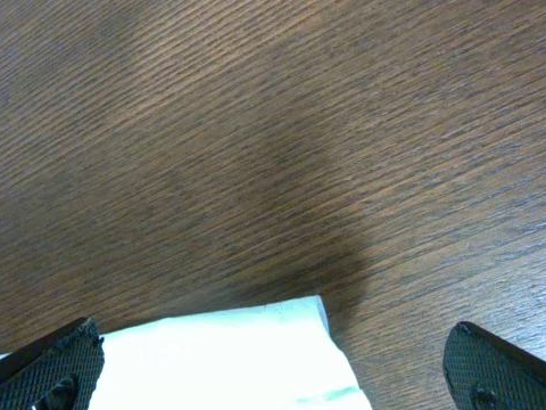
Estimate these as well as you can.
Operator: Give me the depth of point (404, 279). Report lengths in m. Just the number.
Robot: 0.128
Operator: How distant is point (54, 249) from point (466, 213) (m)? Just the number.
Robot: 0.163
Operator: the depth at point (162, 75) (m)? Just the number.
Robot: 0.145
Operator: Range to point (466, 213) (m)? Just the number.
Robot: 0.123
